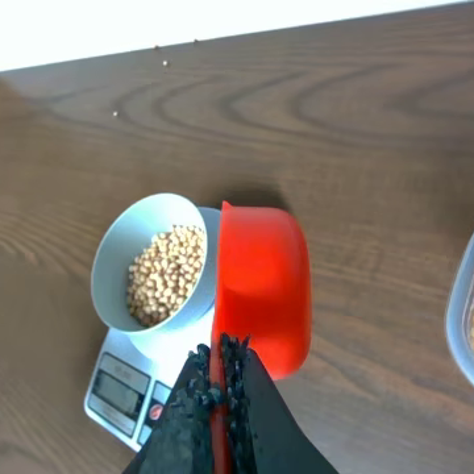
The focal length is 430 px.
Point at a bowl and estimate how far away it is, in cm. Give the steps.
Location: (163, 211)
Endpoints: (154, 195), (154, 331)
Size in the image = 331 - 195 = 136 px
Actual size: about 11.4 cm
Depth = focal length * actual size / size in the image = 430 * 11.4 / 136 = 36.0 cm
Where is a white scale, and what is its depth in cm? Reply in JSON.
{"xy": [140, 364], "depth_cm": 38.6}
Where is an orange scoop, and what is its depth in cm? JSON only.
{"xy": [262, 300], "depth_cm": 11.7}
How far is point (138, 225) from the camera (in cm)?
38.7
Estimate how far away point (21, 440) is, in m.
0.460
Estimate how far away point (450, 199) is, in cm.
31.8
